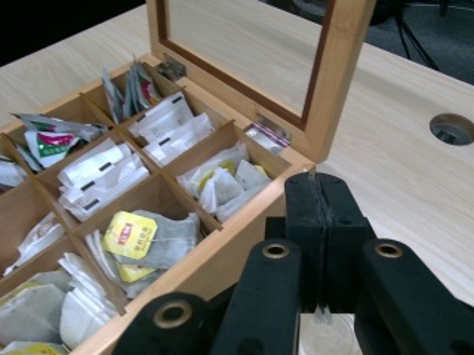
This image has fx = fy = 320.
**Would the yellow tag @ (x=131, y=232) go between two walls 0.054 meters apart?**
yep

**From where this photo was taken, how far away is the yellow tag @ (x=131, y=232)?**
Looks like 22 centimeters.

